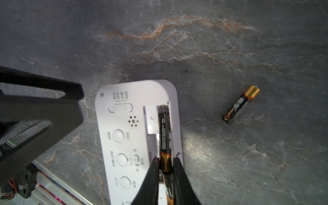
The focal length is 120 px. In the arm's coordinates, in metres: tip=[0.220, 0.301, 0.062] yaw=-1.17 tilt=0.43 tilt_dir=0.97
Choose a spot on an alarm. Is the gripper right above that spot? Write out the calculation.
Alarm: pixel (106, 124)
Going straight down, the gripper lands at: (165, 165)
Error right in the image: about -0.059 m
Error up in the image: about 0.026 m
Image right, in the arm's axes = (cos(yaw), sin(yaw)) = (cos(-1.17), sin(-1.17)) = (0.390, -0.921)
Image up, in the arm's axes = (-sin(yaw), cos(yaw)) = (0.921, 0.390)
Move = error right * image right + error up * image up = -0.059 * (0.390, -0.921) + 0.026 * (0.921, 0.390) = (0.001, 0.064) m
New position = tip + move = (0.220, 0.301) + (0.001, 0.064) = (0.221, 0.365) m
Distance to move = sqrt(0.001^2 + 0.064^2) = 0.064 m
Lined up (within 0.02 m)? 0.064 >= 0.02, so no
